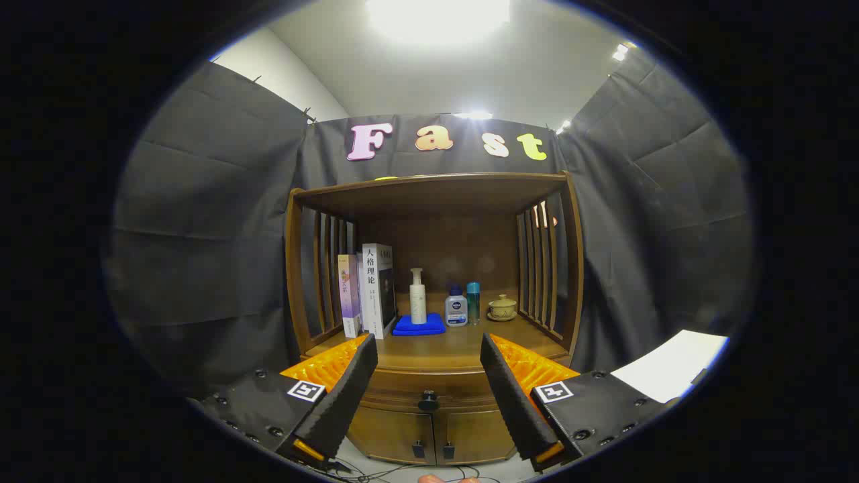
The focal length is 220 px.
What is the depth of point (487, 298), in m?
0.68
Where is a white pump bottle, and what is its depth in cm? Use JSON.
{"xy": [416, 289], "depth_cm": 58.6}
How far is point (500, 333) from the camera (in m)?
0.50
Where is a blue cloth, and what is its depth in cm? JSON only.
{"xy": [433, 327], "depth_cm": 52.7}
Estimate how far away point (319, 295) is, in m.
0.46
